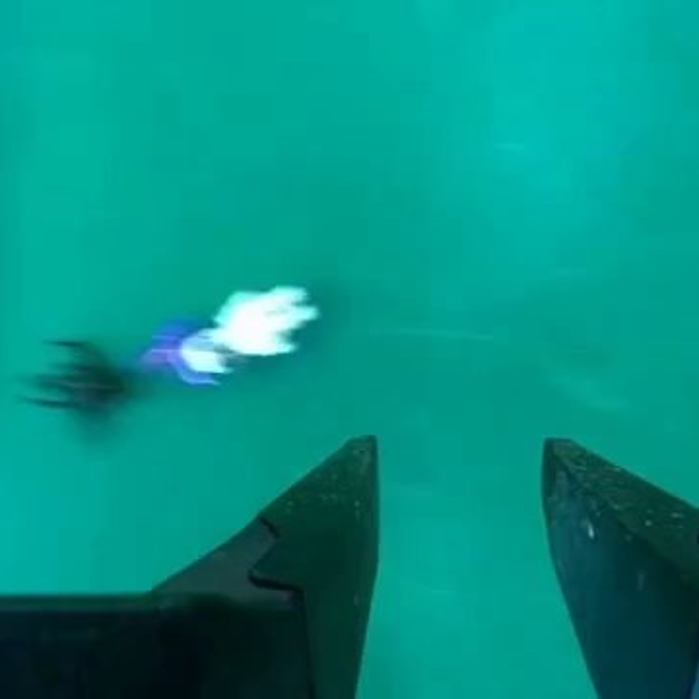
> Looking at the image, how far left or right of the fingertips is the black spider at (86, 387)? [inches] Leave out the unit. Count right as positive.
-4
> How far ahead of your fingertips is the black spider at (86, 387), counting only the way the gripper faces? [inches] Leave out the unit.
3
